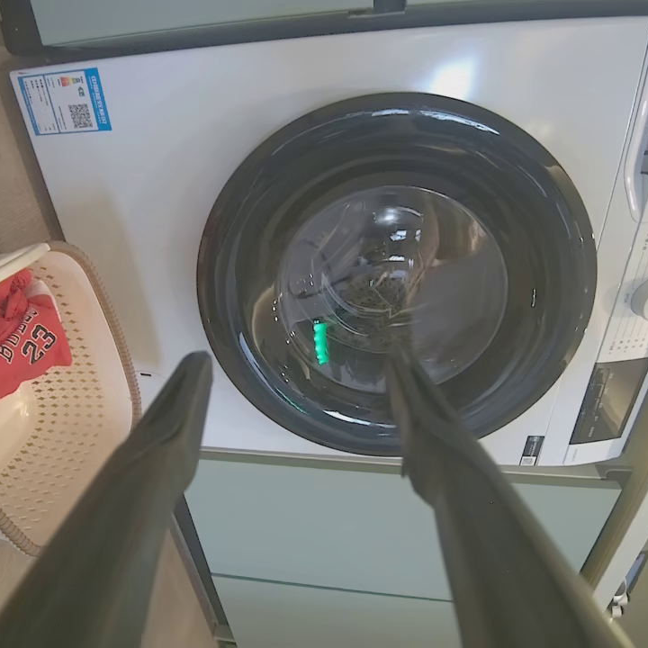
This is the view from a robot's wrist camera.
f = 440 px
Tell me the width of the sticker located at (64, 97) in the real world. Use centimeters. 7 cm
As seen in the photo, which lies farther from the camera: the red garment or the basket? the basket
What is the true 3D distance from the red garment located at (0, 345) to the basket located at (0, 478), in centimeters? 21 cm
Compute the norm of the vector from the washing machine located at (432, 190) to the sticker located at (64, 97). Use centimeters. 46 cm
